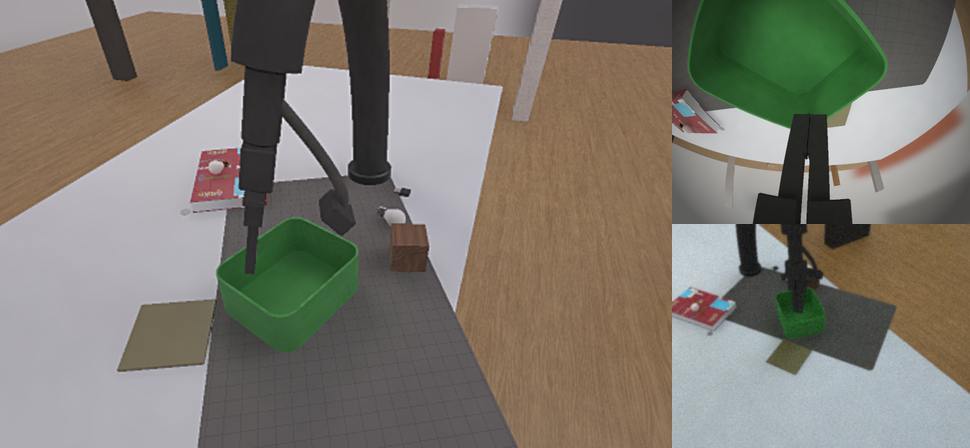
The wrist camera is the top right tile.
Prompt: I'm aiming for the book: left or right from here?
Response: Left

Prompt: How big is the sideways gap from the hand to the bulb @ (685, 128), and which way, in metres?
Response: Left 0.339 m

Prompt: How far in front of the end effector tip, along its axis, is the book, in metres?
Response: About 0.028 m

